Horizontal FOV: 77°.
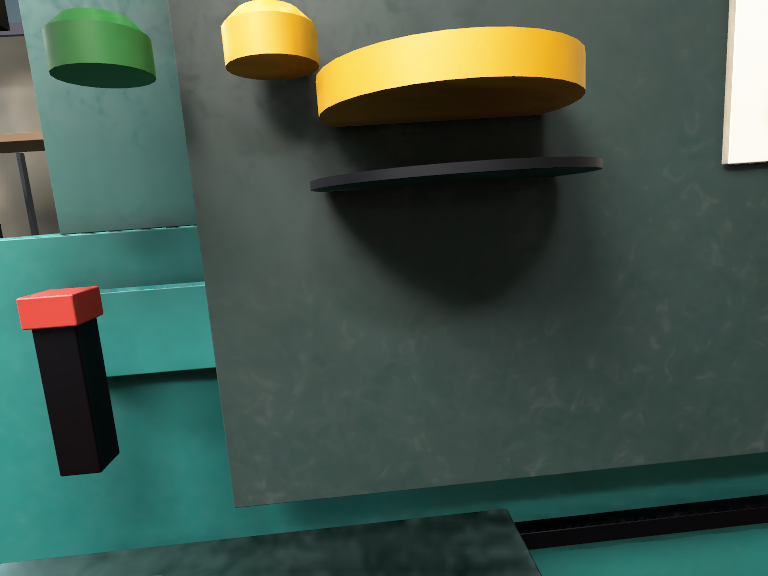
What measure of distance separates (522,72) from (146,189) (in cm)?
60.3

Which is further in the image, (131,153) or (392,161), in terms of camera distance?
(131,153)

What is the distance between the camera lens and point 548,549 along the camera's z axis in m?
0.811

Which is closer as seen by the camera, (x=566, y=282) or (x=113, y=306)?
(x=566, y=282)

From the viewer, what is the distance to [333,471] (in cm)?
60.4

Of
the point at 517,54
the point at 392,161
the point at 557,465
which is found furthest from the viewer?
the point at 557,465

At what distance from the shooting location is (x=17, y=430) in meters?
0.714

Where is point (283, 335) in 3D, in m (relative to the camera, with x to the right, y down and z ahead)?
(-0.119, 0.056, 0.572)

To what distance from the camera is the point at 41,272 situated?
680mm

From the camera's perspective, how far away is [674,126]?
564 mm

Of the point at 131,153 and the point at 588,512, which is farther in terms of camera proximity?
the point at 588,512

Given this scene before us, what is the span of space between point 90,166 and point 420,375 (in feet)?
1.928

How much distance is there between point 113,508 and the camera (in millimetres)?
744

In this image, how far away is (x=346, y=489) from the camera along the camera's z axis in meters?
0.609

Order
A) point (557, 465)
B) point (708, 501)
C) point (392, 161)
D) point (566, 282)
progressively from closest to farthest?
point (392, 161)
point (566, 282)
point (557, 465)
point (708, 501)

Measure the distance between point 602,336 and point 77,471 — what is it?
599 mm

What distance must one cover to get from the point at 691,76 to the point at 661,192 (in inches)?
5.26

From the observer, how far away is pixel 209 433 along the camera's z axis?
73.5 centimetres

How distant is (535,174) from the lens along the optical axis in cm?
47.4

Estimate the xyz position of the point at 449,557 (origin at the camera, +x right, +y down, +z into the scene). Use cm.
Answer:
(6.7, 27.7, 49.5)

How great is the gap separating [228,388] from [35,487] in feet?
1.364

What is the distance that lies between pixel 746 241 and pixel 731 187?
7.1 centimetres

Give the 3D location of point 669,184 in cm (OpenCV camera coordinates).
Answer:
(34.1, -12.4, 57.5)
